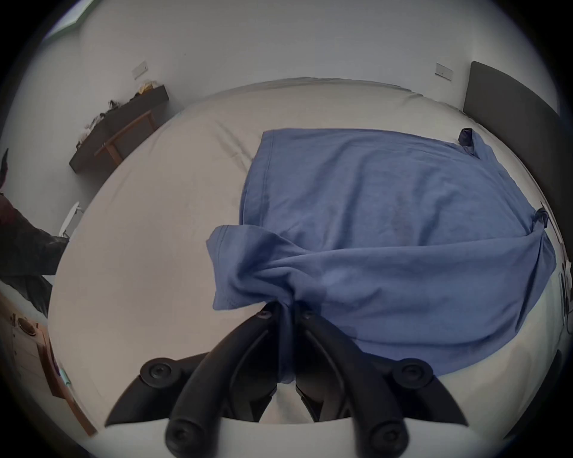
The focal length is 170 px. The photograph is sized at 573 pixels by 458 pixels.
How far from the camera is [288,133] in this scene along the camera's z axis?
265mm

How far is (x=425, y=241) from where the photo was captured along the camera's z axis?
119 mm

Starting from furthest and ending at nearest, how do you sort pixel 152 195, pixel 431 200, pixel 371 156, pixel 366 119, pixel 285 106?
1. pixel 285 106
2. pixel 366 119
3. pixel 152 195
4. pixel 371 156
5. pixel 431 200

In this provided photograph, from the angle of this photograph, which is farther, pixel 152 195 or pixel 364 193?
pixel 152 195

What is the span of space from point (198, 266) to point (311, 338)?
4.81 inches

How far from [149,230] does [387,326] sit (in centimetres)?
27.7

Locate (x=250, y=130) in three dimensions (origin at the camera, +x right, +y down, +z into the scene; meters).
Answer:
(-0.072, -0.199, 0.302)

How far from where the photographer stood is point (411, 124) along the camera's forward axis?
0.287m

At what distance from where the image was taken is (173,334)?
108 millimetres

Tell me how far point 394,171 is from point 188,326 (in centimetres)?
27.7

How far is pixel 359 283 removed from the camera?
4.15 inches

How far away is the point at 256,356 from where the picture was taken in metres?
0.061

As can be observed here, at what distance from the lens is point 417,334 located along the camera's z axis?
0.263 feet

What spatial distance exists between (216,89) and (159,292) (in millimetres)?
1287

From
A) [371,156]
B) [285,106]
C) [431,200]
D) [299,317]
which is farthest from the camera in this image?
[285,106]

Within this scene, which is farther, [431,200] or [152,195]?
[152,195]

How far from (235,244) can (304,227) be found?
60 millimetres

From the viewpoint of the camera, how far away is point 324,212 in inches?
5.99

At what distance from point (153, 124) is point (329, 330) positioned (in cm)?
129.4

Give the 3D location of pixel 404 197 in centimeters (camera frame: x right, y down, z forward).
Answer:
(12.6, -3.4, 15.2)

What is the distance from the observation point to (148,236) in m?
0.174

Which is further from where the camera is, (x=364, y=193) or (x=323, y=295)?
(x=364, y=193)

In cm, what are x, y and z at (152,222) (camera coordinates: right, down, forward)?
(-18.6, -0.9, 18.8)
